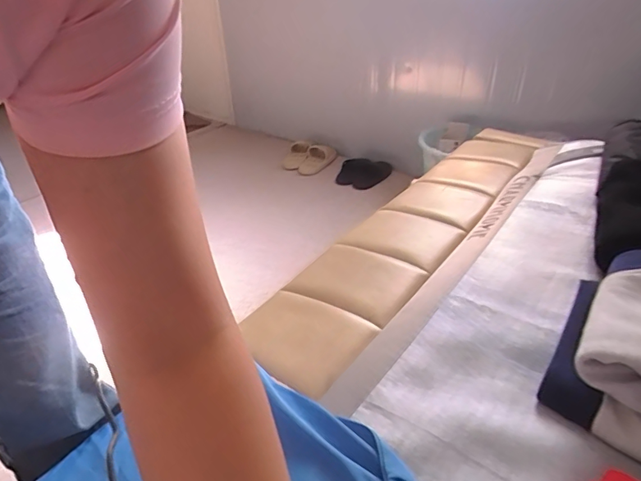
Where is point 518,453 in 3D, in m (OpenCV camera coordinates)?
(0.196, 0.211, 0.436)

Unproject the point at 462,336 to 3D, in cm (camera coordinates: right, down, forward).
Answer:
(18.4, 12.4, 56.9)

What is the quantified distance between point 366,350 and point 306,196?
1374 millimetres

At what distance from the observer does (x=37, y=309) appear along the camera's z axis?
473mm

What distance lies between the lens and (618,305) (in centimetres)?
49.3

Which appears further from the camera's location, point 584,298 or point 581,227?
point 581,227

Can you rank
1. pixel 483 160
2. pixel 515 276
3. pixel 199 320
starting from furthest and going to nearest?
pixel 483 160
pixel 515 276
pixel 199 320

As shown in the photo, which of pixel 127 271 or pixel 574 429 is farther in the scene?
pixel 574 429

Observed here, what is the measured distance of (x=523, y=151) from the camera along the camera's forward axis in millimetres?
1094

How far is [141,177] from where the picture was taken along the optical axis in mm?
211

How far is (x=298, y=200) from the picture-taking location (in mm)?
1886

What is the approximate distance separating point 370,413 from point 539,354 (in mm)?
224

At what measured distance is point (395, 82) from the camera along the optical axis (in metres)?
1.924

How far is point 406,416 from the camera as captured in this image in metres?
0.476

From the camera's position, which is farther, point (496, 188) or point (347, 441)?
point (496, 188)

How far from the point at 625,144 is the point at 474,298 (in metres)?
0.523

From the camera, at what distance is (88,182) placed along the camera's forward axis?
201 mm

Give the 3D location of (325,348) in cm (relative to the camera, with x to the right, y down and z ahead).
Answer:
(0.7, 15.1, 61.7)

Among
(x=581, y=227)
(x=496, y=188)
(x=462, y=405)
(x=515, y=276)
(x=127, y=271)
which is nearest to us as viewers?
(x=127, y=271)

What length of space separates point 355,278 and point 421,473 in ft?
1.132

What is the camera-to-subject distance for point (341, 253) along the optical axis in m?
0.794

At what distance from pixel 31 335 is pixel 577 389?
1.908 ft

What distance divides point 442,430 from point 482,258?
325mm
